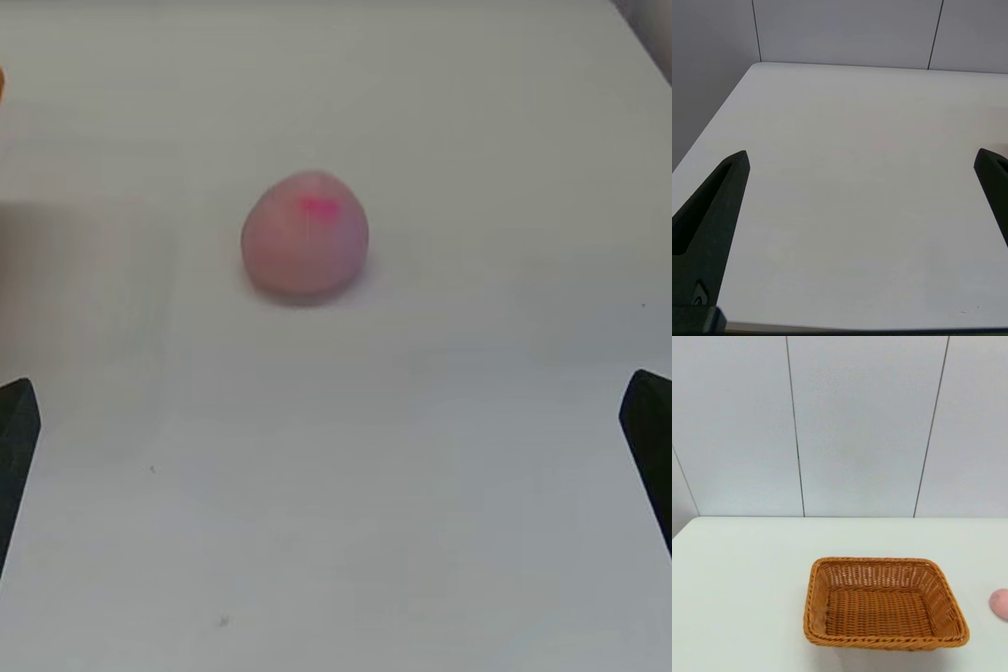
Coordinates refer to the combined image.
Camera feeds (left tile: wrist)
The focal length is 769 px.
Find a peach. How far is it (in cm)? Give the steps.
Location: (306, 250)
Edge pixels: (304, 172), (304, 305)
Apparent size = 305 − 172 = 133 px
Real size ≈ 6.4 cm
Distance from the camera = focal length × real size ÷ apparent size = 769 × 6.4 ÷ 133 = 37.0 cm
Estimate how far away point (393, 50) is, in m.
0.56
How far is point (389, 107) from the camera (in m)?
0.51
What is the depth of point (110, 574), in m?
0.28
